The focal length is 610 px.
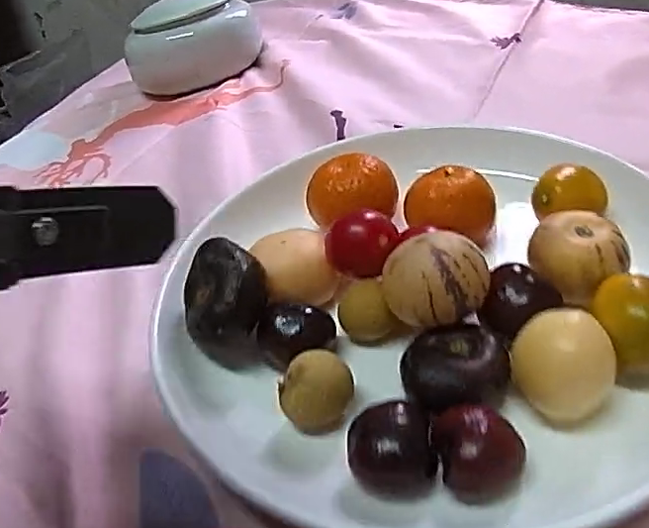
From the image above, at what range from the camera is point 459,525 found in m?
0.183

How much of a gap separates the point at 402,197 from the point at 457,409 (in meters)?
0.166

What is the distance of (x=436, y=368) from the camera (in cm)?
21.5

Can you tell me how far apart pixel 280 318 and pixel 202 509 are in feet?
0.273

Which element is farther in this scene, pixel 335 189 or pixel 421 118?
pixel 421 118

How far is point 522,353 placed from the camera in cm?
21.0

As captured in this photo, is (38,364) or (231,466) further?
(38,364)

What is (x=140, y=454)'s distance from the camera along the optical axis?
0.803ft

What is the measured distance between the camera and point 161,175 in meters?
0.440

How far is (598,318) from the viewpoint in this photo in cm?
21.5

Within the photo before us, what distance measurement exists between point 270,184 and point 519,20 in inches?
15.35

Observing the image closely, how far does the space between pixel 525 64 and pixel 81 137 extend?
1.351 ft

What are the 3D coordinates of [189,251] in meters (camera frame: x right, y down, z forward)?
(-0.066, -0.008, 0.295)

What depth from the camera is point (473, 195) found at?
285mm

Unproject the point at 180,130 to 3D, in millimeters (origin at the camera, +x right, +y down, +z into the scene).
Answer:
(-120, -117, 501)

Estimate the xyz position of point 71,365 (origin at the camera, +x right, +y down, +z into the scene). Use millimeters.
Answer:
(-133, 48, 298)

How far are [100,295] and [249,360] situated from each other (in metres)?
0.126

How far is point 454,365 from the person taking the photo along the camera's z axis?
8.45 inches

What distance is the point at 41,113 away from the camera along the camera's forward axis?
1.138 meters

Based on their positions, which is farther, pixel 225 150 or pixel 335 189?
pixel 225 150

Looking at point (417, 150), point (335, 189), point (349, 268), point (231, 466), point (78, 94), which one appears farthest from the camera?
point (78, 94)

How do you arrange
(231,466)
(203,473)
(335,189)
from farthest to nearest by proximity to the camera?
(335,189)
(203,473)
(231,466)

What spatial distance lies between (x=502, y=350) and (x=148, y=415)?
0.512 ft
